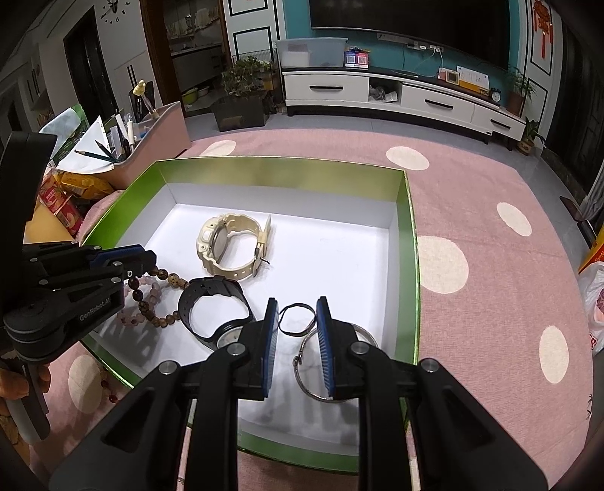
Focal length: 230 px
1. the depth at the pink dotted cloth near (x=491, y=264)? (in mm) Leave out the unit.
189
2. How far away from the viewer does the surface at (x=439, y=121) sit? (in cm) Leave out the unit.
135.3
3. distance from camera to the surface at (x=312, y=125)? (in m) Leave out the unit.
1.458
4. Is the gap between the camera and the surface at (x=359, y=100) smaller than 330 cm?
Yes
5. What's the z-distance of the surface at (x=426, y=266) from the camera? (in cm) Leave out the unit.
19.8
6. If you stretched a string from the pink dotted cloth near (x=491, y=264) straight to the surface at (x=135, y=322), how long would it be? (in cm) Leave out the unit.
37.2
